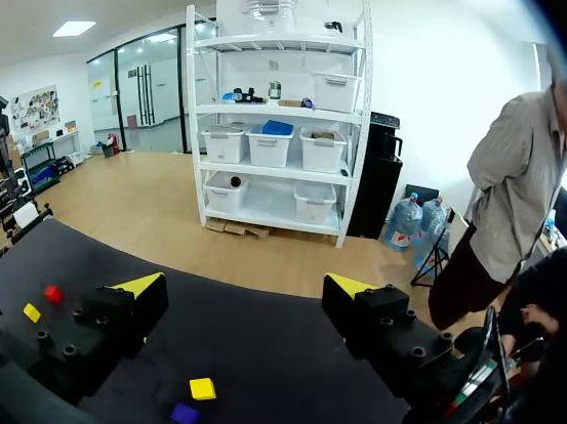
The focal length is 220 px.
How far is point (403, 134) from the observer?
1.611 metres

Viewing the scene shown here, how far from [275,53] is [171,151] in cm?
275.9

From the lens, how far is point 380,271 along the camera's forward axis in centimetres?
143.5

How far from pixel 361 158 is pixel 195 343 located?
51.18 inches

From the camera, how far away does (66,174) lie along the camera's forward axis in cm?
237.4

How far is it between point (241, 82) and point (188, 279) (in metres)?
1.665

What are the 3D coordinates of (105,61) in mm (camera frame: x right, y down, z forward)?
(-3262, -2869, 2268)

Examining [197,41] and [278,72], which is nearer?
[197,41]

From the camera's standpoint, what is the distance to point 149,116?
9.844 feet

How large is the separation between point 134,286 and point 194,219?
187.3 cm

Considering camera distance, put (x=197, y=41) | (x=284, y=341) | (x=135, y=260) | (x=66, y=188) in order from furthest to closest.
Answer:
(x=66, y=188), (x=197, y=41), (x=135, y=260), (x=284, y=341)

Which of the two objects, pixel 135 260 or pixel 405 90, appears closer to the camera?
pixel 135 260

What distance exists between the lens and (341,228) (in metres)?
1.588

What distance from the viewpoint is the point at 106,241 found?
1.396 metres

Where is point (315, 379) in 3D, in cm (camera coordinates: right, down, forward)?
(6.1, 26.4, 26.4)

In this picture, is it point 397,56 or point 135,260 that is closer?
point 135,260

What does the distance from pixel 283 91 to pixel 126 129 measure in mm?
3474

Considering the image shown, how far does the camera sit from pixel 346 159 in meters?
1.612

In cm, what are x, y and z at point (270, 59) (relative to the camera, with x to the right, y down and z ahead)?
(-6.4, -120.2, 141.0)

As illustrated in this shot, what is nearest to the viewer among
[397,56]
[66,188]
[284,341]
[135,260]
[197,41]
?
[284,341]

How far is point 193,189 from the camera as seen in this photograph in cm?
224.6

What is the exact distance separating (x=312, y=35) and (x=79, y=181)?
3.615 m

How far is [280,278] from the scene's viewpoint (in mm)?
1362
